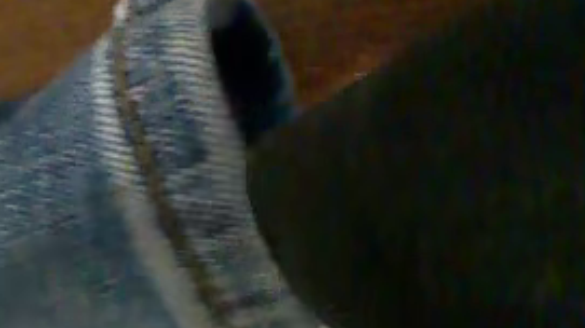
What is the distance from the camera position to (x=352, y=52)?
5.18 inches

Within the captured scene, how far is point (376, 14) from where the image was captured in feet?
0.43

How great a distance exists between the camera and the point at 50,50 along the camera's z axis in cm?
13.3

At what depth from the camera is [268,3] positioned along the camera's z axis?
0.428 ft

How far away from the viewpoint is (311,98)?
0.13 metres

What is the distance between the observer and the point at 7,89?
134mm
